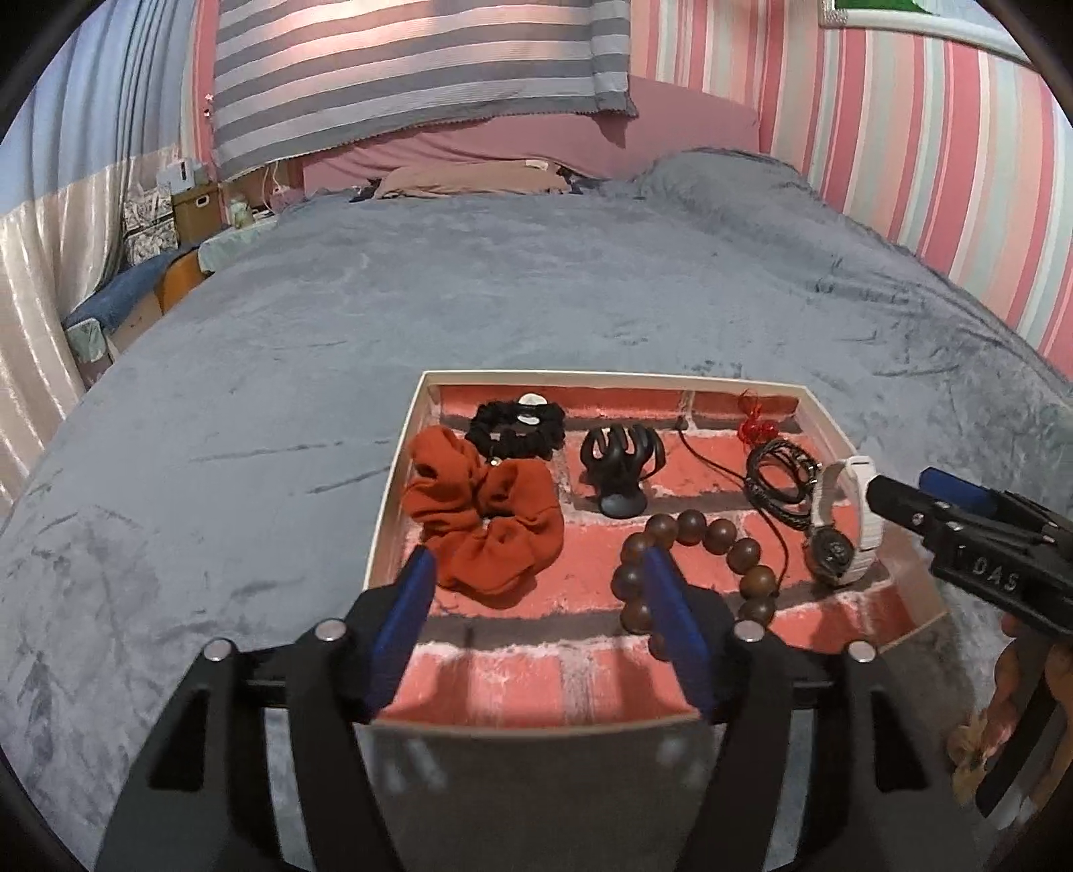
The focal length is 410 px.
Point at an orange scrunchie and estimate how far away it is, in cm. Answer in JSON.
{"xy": [453, 488], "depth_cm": 18.9}
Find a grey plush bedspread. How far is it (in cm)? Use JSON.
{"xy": [206, 495], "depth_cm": 22.8}
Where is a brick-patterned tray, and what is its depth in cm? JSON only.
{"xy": [542, 658], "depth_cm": 17.7}
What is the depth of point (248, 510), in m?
0.224
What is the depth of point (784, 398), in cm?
32.3
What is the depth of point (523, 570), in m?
0.179
